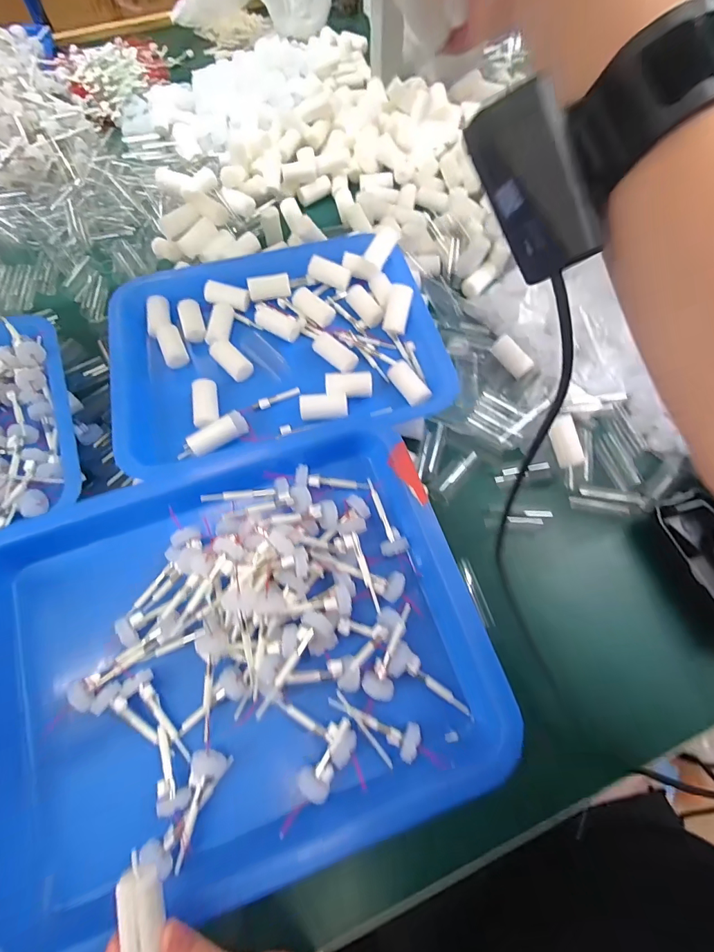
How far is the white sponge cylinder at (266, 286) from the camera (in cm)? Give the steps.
Endpoints: (248, 291), (290, 284)
Real size ≈ 4.2 cm
Size in pixels = √((290 - 248)² + (291 - 284)²) = 43 px
Focal length ≈ 430 px
Distance from the camera = focal length · real size / size in pixels = 430 · 4.2 / 43 = 42.0 cm
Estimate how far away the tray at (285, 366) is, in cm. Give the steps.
Endpoints: (110, 400), (434, 321)
Real size ≈ 31.1 cm
Size in pixels = √((434 - 110)² + (400 - 321)²) = 333 px
Distance from the camera = focal length · real size / size in pixels = 430 · 31.1 / 333 = 40.2 cm
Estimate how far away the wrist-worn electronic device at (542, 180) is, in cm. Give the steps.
Endpoints: (499, 96), (569, 268)
Real size ≈ 7.7 cm
Size in pixels = √((569 - 499)² + (268 - 96)²) = 186 px
Distance from the camera = focal length · real size / size in pixels = 430 · 7.7 / 186 = 17.8 cm
